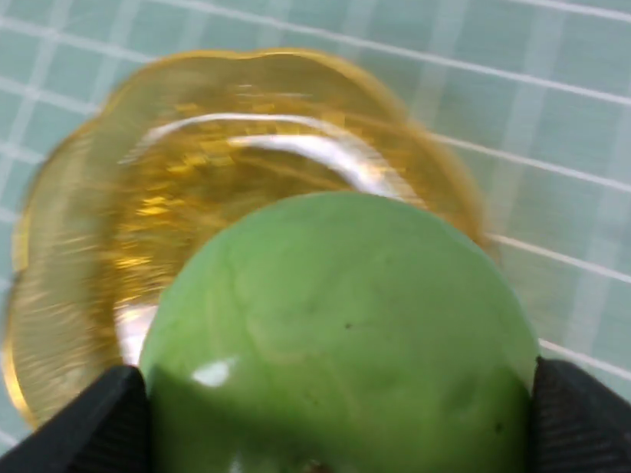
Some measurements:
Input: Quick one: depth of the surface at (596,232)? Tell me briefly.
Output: That's 0.309 m.
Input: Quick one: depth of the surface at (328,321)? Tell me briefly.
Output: That's 0.104 m.
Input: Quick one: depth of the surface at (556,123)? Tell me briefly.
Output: That's 0.320 m.
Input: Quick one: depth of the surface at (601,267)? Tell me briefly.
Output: That's 0.306 m.
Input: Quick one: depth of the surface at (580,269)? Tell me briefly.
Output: That's 0.309 m.
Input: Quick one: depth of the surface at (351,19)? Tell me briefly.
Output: That's 0.358 m.
